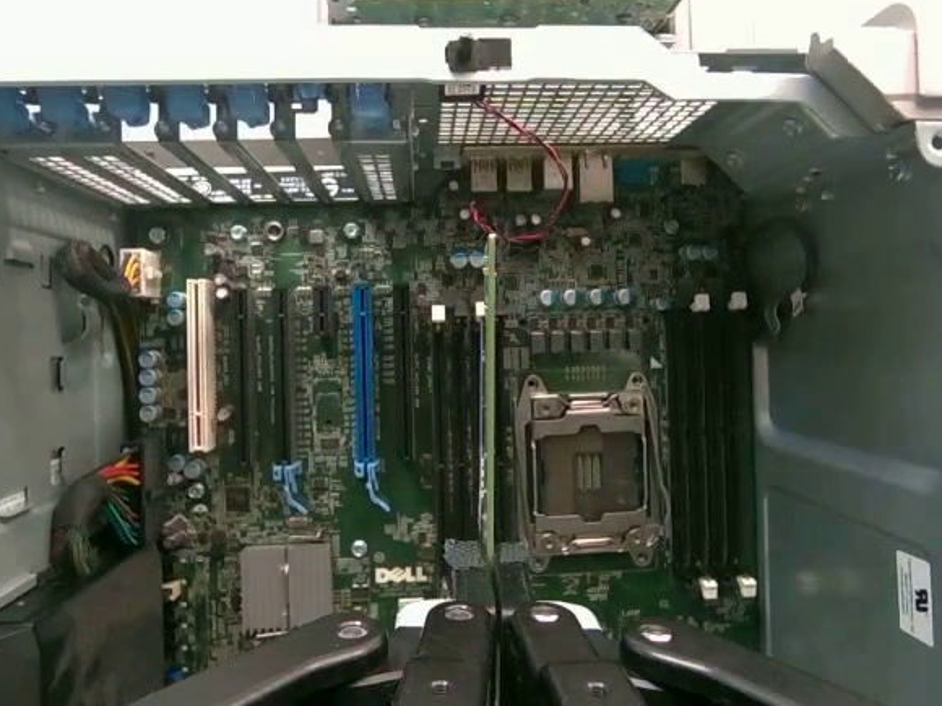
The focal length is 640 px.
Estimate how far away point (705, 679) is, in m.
0.081
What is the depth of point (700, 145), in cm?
29.6
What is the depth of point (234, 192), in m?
0.302
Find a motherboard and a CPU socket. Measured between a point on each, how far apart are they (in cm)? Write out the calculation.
Motherboard: at (330, 487), depth ≈ 33.0 cm
CPU socket: at (590, 482), depth ≈ 33.5 cm
Difference in the image plane ≈ 13.5 cm
Depth difference = 33.5 − 33.0 = 0.5 cm
Straight-line distance = √(difference in the image plane² + depth difference²) = √(13.5² + 0.5²) = 13.5 cm
